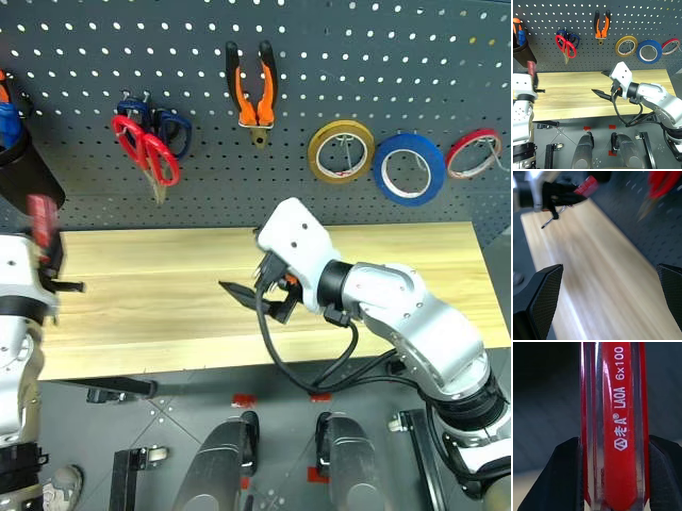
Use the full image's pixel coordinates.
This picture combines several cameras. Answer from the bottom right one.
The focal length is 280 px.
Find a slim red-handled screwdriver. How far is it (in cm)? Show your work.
Position in the image: (614, 440)
Edge pixels: (582, 452), (648, 450)
Size in pixels = √((648 - 582)² + (452 - 450)²) = 66 px
True size ≈ 2.1 cm
Depth = focal length · true size / size in pixels = 280 · 2.1 / 66 = 8.9 cm
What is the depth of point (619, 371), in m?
0.09
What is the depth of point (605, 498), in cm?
8.4
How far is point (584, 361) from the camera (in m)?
0.10
